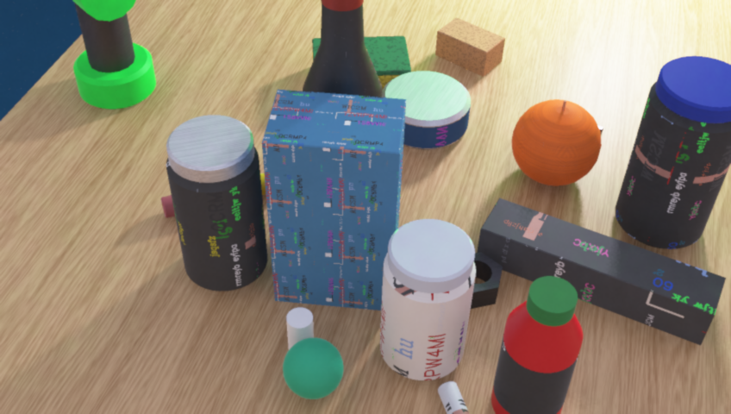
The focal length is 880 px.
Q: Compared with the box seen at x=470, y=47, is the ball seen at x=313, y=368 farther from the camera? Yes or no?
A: no
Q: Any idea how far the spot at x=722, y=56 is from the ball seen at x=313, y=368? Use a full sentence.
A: Between the spot at x=722, y=56 and the ball seen at x=313, y=368, the distance is 609 millimeters.
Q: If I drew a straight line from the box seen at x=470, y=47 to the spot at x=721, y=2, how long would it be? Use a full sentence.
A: A string stretched from the box seen at x=470, y=47 to the spot at x=721, y=2 would measure 341 millimeters.
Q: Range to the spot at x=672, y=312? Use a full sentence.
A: The scene depth at the spot at x=672, y=312 is 662 millimeters.
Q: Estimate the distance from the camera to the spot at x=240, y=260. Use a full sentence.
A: The distance between the lens and the spot at x=240, y=260 is 675 millimeters.
